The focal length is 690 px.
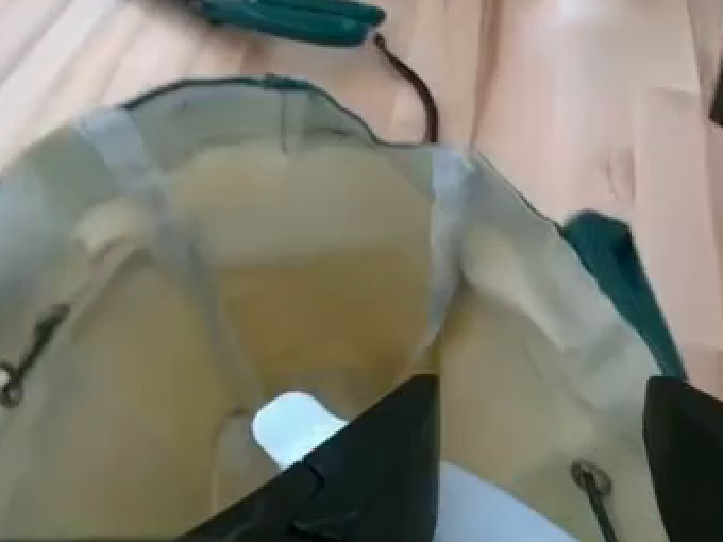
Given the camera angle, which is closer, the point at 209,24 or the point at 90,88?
the point at 90,88

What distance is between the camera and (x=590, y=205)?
1.147 feet

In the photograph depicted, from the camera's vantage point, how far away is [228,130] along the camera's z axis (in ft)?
0.563

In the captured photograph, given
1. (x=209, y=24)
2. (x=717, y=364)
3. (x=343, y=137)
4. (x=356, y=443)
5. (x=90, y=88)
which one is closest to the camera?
(x=356, y=443)

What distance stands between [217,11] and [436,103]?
143 millimetres

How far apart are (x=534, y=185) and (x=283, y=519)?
0.317 meters

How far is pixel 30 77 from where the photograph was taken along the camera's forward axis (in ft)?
1.357

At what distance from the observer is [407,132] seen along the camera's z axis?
0.384 meters

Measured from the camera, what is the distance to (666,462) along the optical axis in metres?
0.089

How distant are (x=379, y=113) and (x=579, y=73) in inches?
5.20

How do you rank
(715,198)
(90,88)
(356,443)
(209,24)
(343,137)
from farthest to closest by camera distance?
(209,24)
(90,88)
(715,198)
(343,137)
(356,443)

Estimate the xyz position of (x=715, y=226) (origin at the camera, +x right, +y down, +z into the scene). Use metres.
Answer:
(0.187, -0.024, 0.340)

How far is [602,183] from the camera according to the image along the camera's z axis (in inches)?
14.16

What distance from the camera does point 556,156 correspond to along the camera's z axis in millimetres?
373

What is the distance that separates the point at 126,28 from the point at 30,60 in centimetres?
5.5

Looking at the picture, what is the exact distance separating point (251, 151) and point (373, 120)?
227 millimetres

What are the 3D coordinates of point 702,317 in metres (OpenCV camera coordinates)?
(0.162, 0.022, 0.305)

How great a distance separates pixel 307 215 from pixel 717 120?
0.106 m

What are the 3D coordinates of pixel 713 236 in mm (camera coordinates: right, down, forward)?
(184, -18, 336)

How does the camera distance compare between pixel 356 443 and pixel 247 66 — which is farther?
pixel 247 66

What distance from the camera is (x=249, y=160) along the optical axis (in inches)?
6.86

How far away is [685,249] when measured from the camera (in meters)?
0.330
